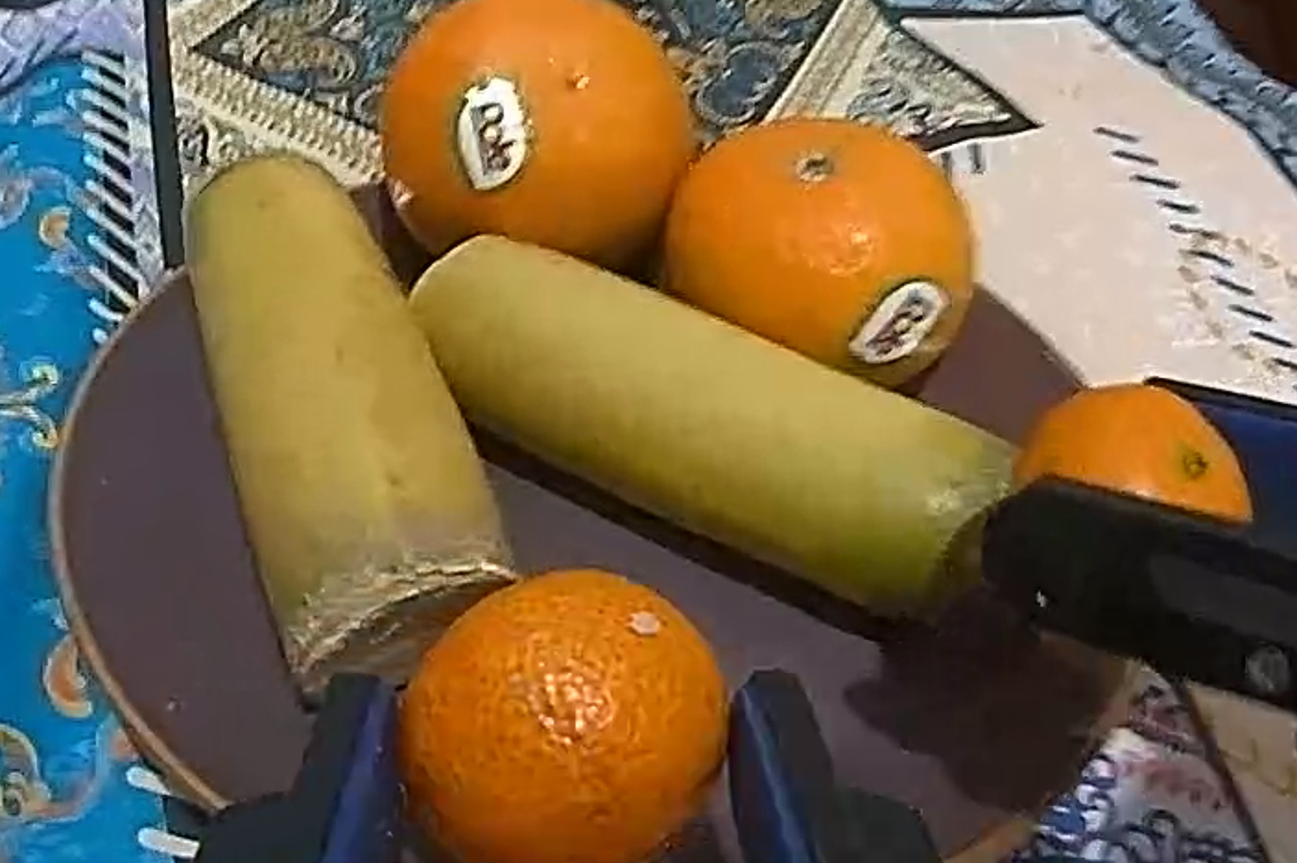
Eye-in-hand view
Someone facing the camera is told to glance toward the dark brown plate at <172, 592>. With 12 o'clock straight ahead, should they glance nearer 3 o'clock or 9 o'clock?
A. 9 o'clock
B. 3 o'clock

B

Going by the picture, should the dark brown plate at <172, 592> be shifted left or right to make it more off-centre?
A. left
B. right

A

